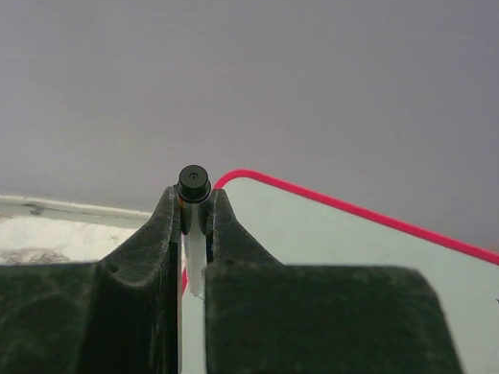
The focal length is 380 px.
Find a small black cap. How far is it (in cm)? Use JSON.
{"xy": [195, 185], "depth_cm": 11.4}
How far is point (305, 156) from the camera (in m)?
0.51
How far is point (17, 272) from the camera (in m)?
0.04
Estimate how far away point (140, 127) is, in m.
0.52
